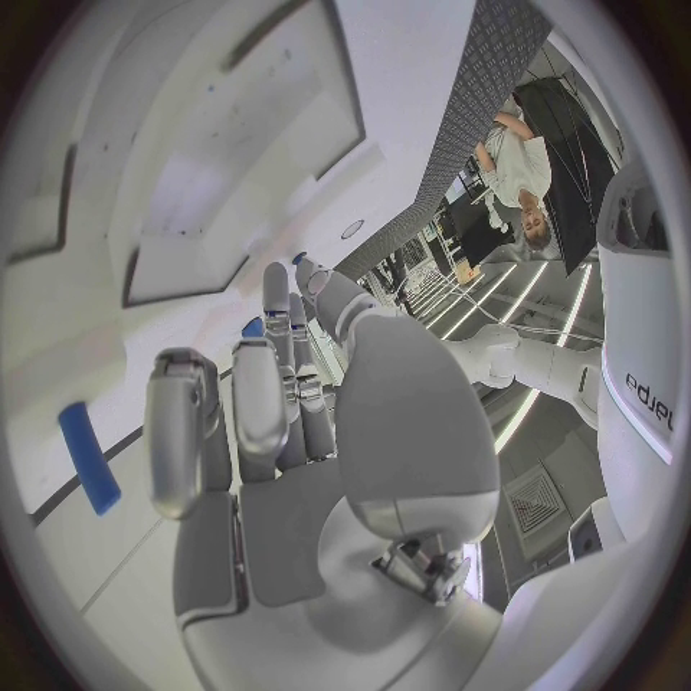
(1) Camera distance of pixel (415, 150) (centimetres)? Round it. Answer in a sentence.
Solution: From the viewpoint of this photo, pixel (415, 150) is 10 centimetres away.
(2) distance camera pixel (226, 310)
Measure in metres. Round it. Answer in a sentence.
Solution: Pixel (226, 310) lies at roughly 0.13 metres from the camera.
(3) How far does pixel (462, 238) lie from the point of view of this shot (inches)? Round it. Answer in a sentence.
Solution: Pixel (462, 238) sits 87 inches from the camera.
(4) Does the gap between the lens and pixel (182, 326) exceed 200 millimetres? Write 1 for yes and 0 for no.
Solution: 0
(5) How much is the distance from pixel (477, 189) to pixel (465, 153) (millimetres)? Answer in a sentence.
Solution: The distance separating pixel (477, 189) and pixel (465, 153) is roughly 2447 millimetres.
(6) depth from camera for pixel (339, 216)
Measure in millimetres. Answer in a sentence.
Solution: The range from the camera to pixel (339, 216) is 119 millimetres.
